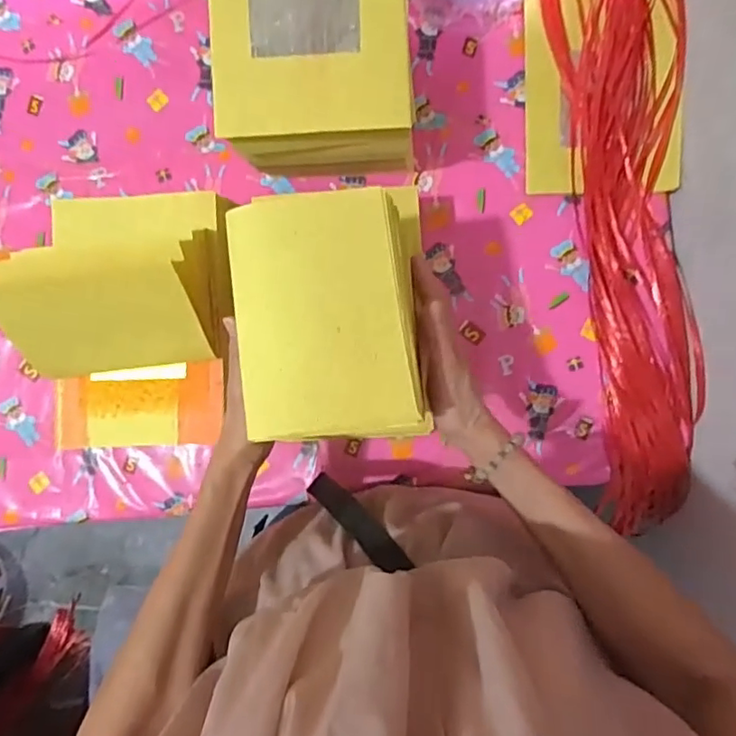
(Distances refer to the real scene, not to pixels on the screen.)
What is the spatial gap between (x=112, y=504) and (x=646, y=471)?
582 mm

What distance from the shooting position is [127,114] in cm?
63.0

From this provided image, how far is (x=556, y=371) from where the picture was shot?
2.048 feet

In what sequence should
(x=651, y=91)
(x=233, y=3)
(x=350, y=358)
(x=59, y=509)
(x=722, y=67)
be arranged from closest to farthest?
(x=350, y=358)
(x=233, y=3)
(x=722, y=67)
(x=651, y=91)
(x=59, y=509)

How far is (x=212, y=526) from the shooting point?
43.8 cm

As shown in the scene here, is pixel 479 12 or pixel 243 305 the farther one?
pixel 479 12

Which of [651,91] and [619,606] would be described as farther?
[651,91]

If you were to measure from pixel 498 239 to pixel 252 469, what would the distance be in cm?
35.9

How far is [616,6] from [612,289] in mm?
294

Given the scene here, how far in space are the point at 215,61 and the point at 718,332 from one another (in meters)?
0.54

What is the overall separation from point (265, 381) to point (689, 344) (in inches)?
18.55

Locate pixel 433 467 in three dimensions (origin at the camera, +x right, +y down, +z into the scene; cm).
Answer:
(7.1, 10.7, 63.1)

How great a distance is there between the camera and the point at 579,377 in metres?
0.62

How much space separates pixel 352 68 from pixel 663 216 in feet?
1.23

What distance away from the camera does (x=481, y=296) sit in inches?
24.71

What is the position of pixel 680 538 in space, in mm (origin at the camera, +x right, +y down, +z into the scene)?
(346, 187, 650)

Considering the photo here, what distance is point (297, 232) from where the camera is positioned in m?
0.39

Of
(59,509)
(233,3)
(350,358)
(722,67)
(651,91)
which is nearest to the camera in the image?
(350,358)

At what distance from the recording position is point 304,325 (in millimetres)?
383

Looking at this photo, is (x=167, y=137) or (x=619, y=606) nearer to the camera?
(x=619, y=606)

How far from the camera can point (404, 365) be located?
1.264 feet

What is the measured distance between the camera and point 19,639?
1.42 meters

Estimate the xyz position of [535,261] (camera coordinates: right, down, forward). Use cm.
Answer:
(18.3, -11.7, 62.1)
